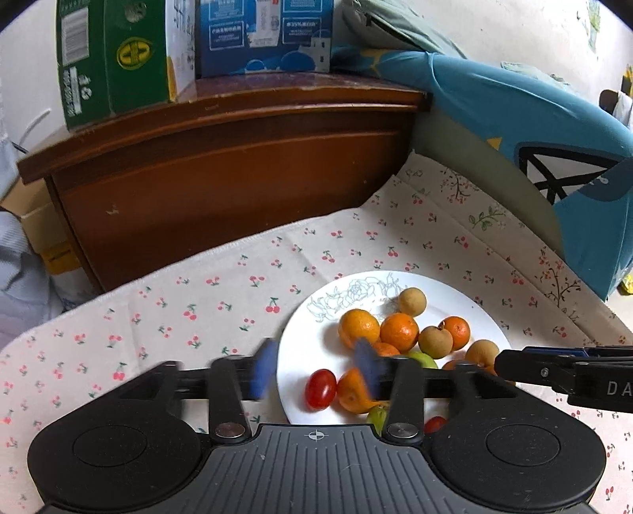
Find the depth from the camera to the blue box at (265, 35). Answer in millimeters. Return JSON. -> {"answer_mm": 379}
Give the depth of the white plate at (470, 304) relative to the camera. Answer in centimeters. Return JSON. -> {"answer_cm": 26.4}
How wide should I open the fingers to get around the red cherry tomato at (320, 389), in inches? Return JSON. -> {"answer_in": 0.8}
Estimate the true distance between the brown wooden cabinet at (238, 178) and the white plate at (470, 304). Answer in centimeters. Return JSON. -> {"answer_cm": 28.2}
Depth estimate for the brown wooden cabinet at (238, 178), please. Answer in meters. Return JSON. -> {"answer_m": 0.313}
